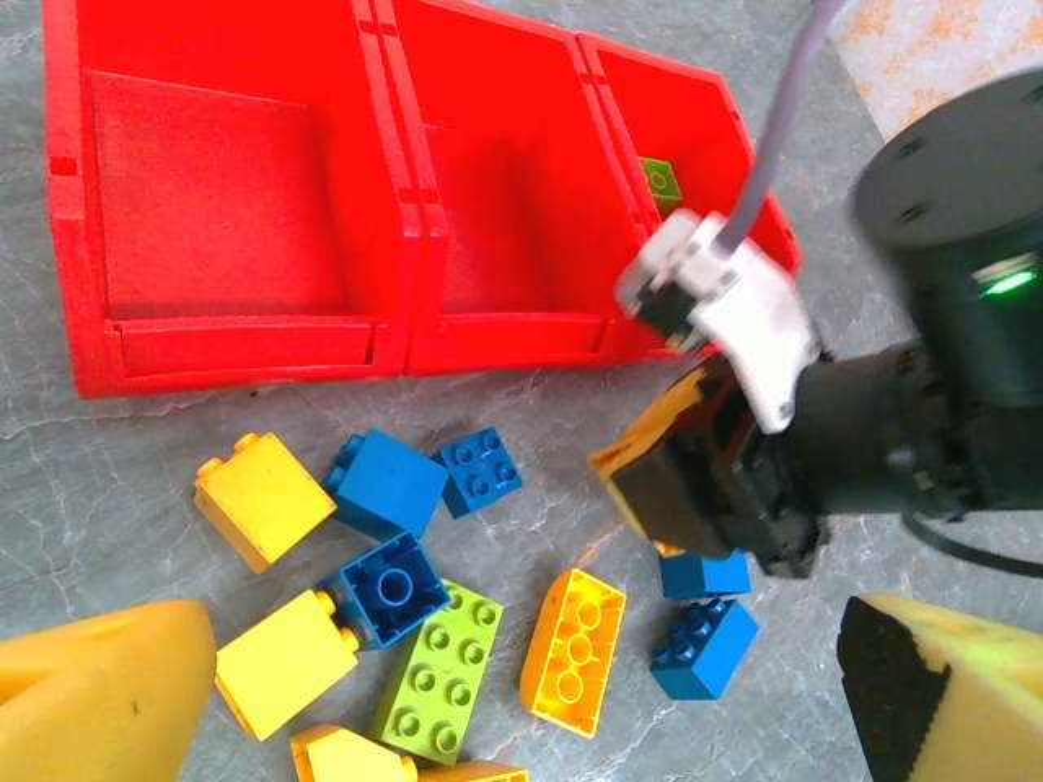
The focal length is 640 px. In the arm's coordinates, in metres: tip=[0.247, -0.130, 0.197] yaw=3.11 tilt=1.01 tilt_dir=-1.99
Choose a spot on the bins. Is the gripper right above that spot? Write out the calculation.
Bins: at (406, 334)
Going straight down, the gripper lands at: (293, 670)
Offset right in the image ≈ 0.025 m
Offset up in the image ≈ 0.131 m
Image right, in the arm's axes = (cos(yaw), sin(yaw)) = (cos(3.11), sin(3.11)) = (-1.000, 0.032)
Image up, in the arm's axes = (-sin(yaw), cos(yaw)) = (-0.032, -1.000)
Move = offset right · image right + offset up · image up = 0.025 · (-1.000, 0.032) + 0.131 · (-0.032, -1.000) = (-0.029, -0.130) m
Goal = tip + move = (0.247, -0.130) + (-0.029, -0.130) = (0.218, -0.260) m
Length of the move = √((-0.029)² + (-0.130)²) = 0.133 m
Lined up (within 0.02 m)? 0.133 ≥ 0.02, so no
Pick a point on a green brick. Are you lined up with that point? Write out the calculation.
Green brick: at (439, 667)
Going straight down, the gripper lands at: (293, 670)
Offset right in the image ≈ 0.058 m
Offset up in the image ≈ 0.003 m
Image right, in the arm's axes = (cos(yaw), sin(yaw)) = (cos(3.11), sin(3.11)) = (-1.000, 0.032)
Image up, in the arm's axes = (-sin(yaw), cos(yaw)) = (-0.032, -1.000)
Move = offset right · image right + offset up · image up = 0.058 · (-1.000, 0.032) + 0.003 · (-0.032, -1.000) = (-0.058, -0.001) m
Goal = tip + move = (0.247, -0.130) + (-0.058, -0.001) = (0.189, -0.131) m
Length of the move = √((-0.058)² + (-0.001)²) = 0.058 m
Lined up (within 0.02 m)? 0.058 ≥ 0.02, so no
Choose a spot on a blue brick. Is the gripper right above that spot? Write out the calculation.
Blue brick: at (387, 484)
Going straight down, the gripper lands at: (293, 670)
Offset right in the image ≈ 0.027 m
Offset up in the image ≈ 0.070 m
Image right, in the arm's axes = (cos(yaw), sin(yaw)) = (cos(3.11), sin(3.11)) = (-1.000, 0.032)
Image up, in the arm's axes = (-sin(yaw), cos(yaw)) = (-0.032, -1.000)
Move = offset right · image right + offset up · image up = 0.027 · (-1.000, 0.032) + 0.070 · (-0.032, -1.000) = (-0.029, -0.069) m
Goal = tip + move = (0.247, -0.130) + (-0.029, -0.069) = (0.218, -0.199) m
Length of the move = √((-0.029)² + (-0.069)²) = 0.075 m
Lined up (within 0.02 m)? 0.075 ≥ 0.02, so no
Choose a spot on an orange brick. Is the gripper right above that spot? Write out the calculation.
Orange brick: at (574, 626)
Going straight down, the gripper lands at: (293, 670)
Offset right in the image ≈ 0.121 m
Offset up in the image ≈ 0.021 m
Image right, in the arm's axes = (cos(yaw), sin(yaw)) = (cos(3.11), sin(3.11)) = (-1.000, 0.032)
Image up, in the arm's axes = (-sin(yaw), cos(yaw)) = (-0.032, -1.000)
Move = offset right · image right + offset up · image up = 0.121 · (-1.000, 0.032) + 0.021 · (-0.032, -1.000) = (-0.122, -0.017) m
Goal = tip + move = (0.247, -0.130) + (-0.122, -0.017) = (0.125, -0.147) m
Length of the move = √((-0.122)² + (-0.017)²) = 0.123 m
Lined up (within 0.02 m)? 0.123 ≥ 0.02, so no
